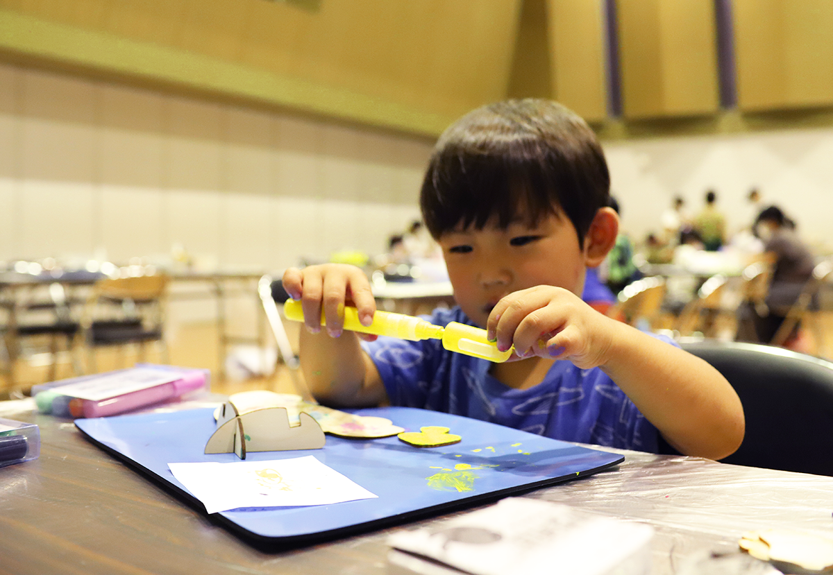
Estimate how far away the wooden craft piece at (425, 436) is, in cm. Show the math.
Edge pixels: (400, 439), (458, 435)
Physical size across the line of sight: about 5.7 cm
Apparent size = sqrt((458 - 400)^2 + (439 - 435)^2) = 58 px
Focal length: about 640 px
Distance = focal length * physical size / apparent size = 640 * 5.7 / 58 = 62.9 cm
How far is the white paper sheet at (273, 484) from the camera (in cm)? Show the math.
Edge pixels: (168, 464), (376, 497)
Physical size across the line of sight: about 15.6 cm
Apparent size = sqrt((376 - 168)^2 + (497 - 464)^2) = 211 px
Distance = focal length * physical size / apparent size = 640 * 15.6 / 211 = 47.3 cm
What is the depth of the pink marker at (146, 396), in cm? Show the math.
Edge pixels: (69, 410), (203, 371)
Physical size across the line of sight: about 17.4 cm
Apparent size = sqrt((203 - 69)^2 + (410 - 371)^2) = 140 px
Distance = focal length * physical size / apparent size = 640 * 17.4 / 140 = 79.5 cm
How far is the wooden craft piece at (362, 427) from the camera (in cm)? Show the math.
Edge pixels: (320, 425), (403, 428)
Physical size across the line of sight: about 8.6 cm
Apparent size = sqrt((403 - 320)^2 + (428 - 425)^2) = 83 px
Distance = focal length * physical size / apparent size = 640 * 8.6 / 83 = 66.3 cm
